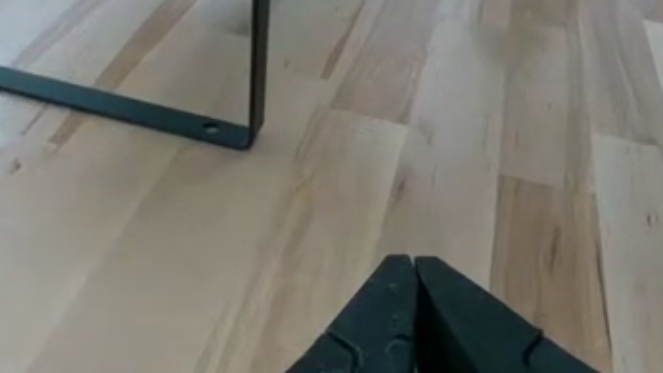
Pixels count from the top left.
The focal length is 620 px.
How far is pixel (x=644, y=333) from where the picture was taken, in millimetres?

218 millimetres

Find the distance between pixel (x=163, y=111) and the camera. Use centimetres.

28.2 centimetres

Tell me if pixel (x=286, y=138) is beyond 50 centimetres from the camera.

Nope

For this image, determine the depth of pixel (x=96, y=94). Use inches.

11.3 inches

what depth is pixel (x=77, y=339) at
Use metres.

0.195 metres

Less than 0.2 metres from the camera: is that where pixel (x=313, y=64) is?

Nope

